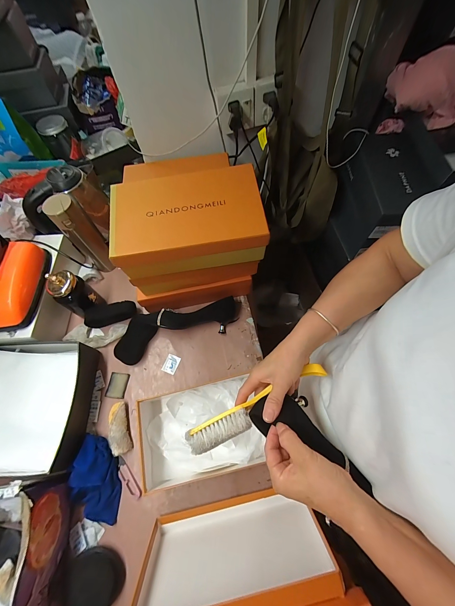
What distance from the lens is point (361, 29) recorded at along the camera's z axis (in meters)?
0.487

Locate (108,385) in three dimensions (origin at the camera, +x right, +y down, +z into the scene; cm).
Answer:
(-29.3, 20.3, 61.1)

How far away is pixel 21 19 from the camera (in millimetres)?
700

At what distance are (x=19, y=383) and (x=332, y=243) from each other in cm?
101.5

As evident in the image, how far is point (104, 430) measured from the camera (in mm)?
566

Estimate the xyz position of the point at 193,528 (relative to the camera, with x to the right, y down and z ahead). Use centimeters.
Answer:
(-6.7, 44.4, 48.9)

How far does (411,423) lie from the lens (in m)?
0.221

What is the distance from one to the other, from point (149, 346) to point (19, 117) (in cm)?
78.4

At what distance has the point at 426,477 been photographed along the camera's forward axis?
0.203 metres

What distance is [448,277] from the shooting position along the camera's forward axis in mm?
218

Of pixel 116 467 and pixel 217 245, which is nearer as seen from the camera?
pixel 217 245

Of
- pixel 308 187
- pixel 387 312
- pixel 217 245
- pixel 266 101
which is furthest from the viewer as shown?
pixel 308 187

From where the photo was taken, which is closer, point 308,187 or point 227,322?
point 227,322

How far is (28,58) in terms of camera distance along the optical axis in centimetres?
68.3

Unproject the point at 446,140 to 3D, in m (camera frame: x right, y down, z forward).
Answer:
(0.536, -0.397, 0.607)

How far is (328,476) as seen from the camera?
0.913 ft

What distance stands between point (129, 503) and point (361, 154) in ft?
3.348

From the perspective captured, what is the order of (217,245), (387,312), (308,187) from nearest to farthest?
(387,312), (217,245), (308,187)

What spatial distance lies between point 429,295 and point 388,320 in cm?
4.6

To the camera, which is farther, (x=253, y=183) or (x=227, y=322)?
(x=227, y=322)

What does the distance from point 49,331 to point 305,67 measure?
3.008 feet

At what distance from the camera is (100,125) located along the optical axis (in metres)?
0.903

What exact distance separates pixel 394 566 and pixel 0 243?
0.837 metres
